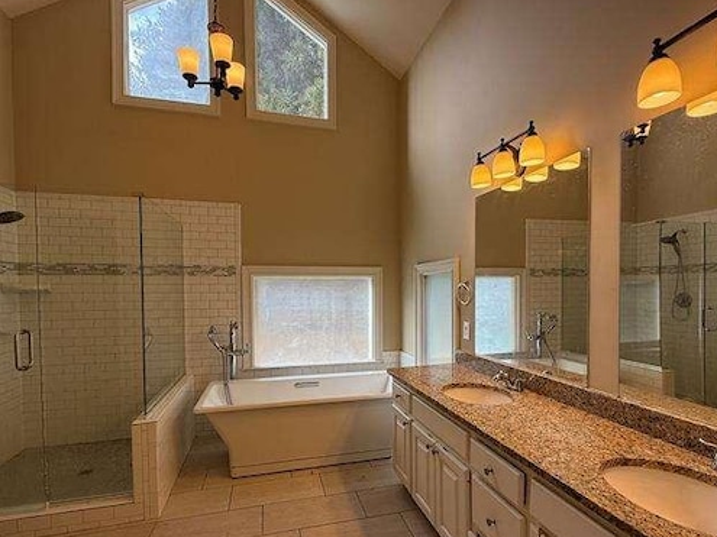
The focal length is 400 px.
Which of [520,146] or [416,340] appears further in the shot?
[416,340]

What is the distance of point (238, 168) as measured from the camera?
13.4ft

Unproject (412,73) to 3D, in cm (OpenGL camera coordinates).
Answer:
(55, 195, -420)

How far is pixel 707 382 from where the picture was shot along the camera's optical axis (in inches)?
55.8

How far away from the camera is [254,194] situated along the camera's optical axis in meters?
4.11

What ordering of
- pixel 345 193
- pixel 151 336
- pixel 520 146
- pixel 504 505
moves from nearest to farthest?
pixel 504 505
pixel 520 146
pixel 151 336
pixel 345 193

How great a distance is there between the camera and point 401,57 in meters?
4.21

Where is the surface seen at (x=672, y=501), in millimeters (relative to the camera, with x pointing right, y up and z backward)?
(1022, -760, -1210)

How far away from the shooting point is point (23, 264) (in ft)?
11.3

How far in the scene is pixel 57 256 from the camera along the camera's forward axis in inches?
140

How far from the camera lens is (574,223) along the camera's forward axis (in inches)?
81.4

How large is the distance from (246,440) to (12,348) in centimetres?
194

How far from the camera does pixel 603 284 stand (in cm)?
188

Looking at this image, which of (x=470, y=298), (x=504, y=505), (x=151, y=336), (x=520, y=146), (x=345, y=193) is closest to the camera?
(x=504, y=505)

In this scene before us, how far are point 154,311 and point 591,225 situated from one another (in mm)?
3499

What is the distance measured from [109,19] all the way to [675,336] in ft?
16.2

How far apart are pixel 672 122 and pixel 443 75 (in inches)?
88.4

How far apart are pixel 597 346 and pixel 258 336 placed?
3.09 meters

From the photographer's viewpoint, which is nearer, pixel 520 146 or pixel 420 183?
pixel 520 146

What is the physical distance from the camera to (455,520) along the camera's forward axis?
6.03 feet

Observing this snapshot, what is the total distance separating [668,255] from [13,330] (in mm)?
4273

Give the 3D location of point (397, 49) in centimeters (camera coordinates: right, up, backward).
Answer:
(40, 215, -416)

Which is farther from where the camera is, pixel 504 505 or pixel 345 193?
pixel 345 193
